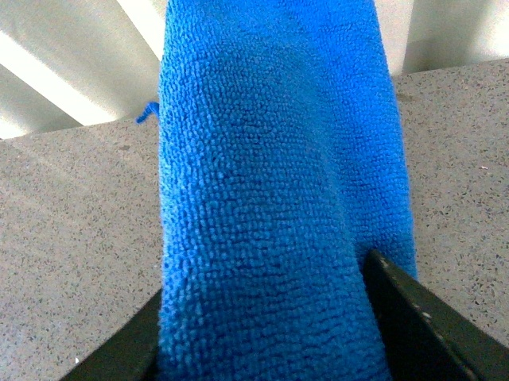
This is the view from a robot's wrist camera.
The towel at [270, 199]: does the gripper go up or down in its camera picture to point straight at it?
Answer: up
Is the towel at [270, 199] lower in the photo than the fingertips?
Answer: no
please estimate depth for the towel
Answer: about 7.4 cm
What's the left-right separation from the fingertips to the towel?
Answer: 0.5 cm to the left
